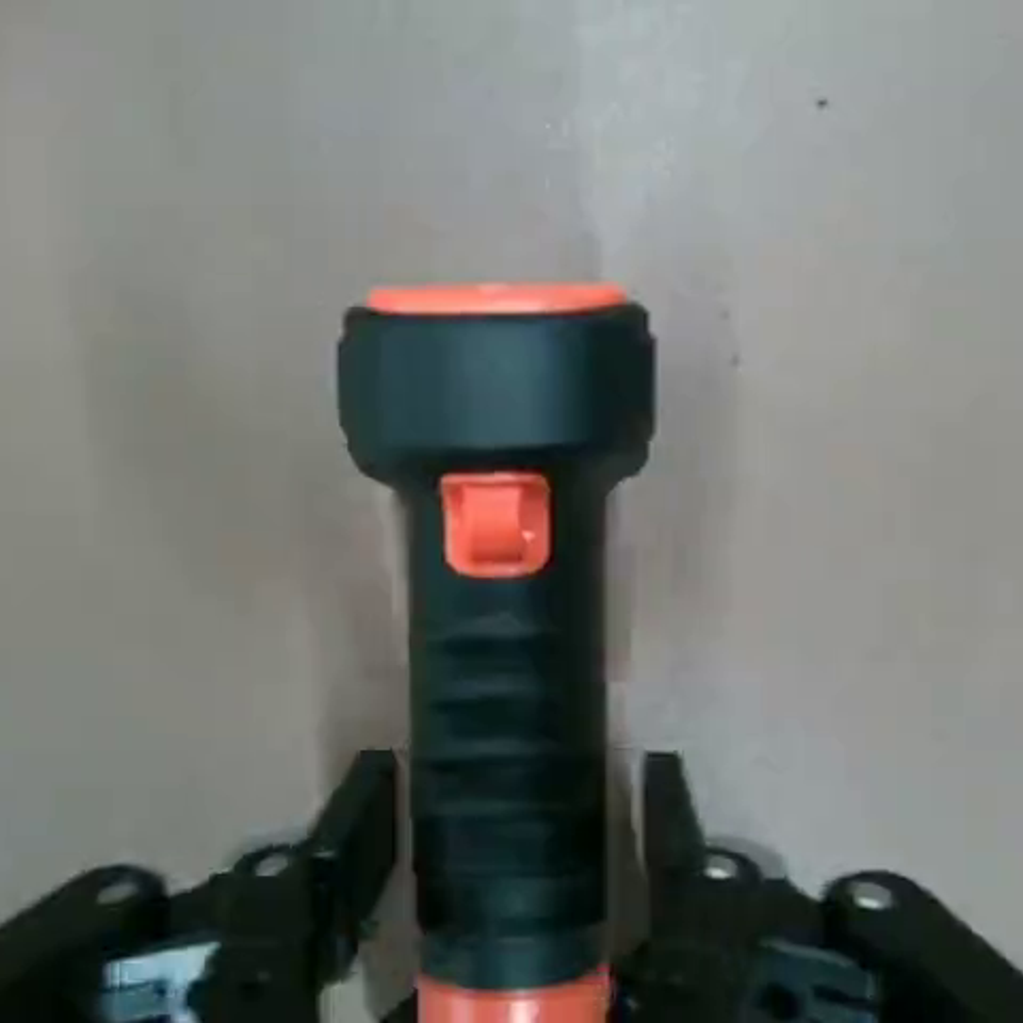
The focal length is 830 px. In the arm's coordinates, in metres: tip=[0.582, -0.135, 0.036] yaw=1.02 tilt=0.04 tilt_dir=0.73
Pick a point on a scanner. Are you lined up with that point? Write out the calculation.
Scanner: at (504, 704)
Spot straight below the gripper: (522, 791)
Gap right in the picture ~ -0.001 m
Gap up in the picture ~ 0.029 m
Picture right, in the arm's axes = (cos(yaw), sin(yaw)) = (cos(1.02), sin(1.02)) = (0.523, 0.852)
Picture up, in the arm's axes = (-sin(yaw), cos(yaw)) = (-0.852, 0.523)
Move = gap right * picture right + gap up * picture up = -0.001 * (0.523, 0.852) + 0.029 * (-0.852, 0.523) = (-0.025, 0.014) m
Target = tip + move = (0.582, -0.135) + (-0.025, 0.014) = (0.557, -0.121) m
Length of the move = sqrt((-0.025)**2 + 0.014**2) = 0.029 m
Lined up (within 0.02 m)? 0.029 >= 0.02, so no
